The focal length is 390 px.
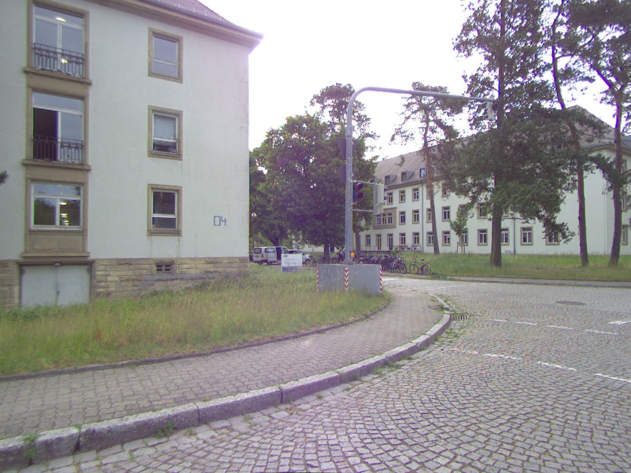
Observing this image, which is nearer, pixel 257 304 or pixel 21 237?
pixel 257 304

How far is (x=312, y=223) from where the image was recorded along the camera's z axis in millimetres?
37315

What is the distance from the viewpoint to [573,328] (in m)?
7.55

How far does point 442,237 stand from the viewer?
2340 inches

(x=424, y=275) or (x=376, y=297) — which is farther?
(x=424, y=275)

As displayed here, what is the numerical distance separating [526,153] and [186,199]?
1964 cm

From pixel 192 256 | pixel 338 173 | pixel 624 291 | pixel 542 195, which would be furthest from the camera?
pixel 542 195

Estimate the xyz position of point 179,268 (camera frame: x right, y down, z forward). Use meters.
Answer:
(-6.40, 1.46, 18.00)

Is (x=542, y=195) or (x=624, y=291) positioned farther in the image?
(x=542, y=195)

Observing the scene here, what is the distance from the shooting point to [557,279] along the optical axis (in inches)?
716

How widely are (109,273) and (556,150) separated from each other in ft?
74.5

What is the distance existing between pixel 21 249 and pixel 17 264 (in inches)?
28.1

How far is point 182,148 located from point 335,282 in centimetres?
1205

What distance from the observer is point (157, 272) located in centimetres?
1747

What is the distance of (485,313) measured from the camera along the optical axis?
9.60 meters

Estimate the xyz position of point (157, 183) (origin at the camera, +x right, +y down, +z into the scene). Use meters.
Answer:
(-7.20, -2.31, 17.49)

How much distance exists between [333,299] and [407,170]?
2396 inches

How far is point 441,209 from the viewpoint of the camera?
59077mm

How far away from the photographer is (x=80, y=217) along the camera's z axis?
1589 cm

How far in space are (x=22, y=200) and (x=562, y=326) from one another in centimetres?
1796

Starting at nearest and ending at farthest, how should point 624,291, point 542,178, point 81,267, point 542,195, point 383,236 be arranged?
point 624,291 → point 81,267 → point 542,195 → point 542,178 → point 383,236

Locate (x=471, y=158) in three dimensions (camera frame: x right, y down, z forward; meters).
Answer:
(8.81, -4.24, 22.40)

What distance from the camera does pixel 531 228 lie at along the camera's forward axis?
157 feet
